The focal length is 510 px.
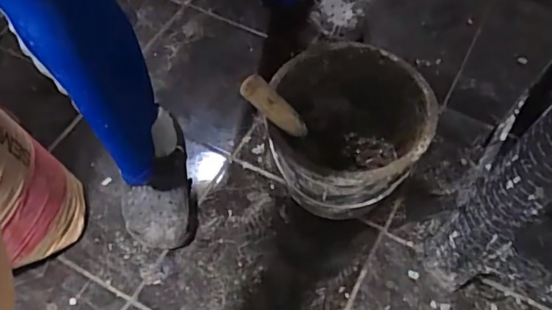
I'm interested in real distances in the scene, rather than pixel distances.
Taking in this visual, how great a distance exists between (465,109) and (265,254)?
50.6cm

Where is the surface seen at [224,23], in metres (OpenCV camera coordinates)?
(-0.114, -0.292, 1.135)

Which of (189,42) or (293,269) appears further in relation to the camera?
(189,42)

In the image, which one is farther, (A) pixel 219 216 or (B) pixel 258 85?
(A) pixel 219 216

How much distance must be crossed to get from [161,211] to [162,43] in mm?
425

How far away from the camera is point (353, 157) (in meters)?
0.90

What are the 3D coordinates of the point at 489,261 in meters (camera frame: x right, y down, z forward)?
(0.299, 0.149, 0.718)

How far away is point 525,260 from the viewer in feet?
2.21

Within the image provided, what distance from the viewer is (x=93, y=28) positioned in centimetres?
57.9

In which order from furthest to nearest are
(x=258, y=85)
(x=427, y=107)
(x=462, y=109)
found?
1. (x=462, y=109)
2. (x=427, y=107)
3. (x=258, y=85)

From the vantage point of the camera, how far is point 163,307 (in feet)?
2.65

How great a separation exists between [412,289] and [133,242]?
467 millimetres

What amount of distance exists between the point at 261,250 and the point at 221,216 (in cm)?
9.5

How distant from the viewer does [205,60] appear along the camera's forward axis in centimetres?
109.1

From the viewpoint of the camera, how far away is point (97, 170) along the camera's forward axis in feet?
3.07

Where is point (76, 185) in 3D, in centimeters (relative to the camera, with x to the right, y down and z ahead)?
(-34.5, 5.3, 88.8)

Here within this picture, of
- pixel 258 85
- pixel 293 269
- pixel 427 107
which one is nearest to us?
pixel 258 85

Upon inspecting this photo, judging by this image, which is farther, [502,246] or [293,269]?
[293,269]

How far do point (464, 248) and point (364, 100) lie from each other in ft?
0.95

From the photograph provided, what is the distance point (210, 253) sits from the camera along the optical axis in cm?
85.4

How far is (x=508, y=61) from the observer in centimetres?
109.9

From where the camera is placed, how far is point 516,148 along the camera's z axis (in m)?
0.62

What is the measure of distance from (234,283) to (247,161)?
234mm
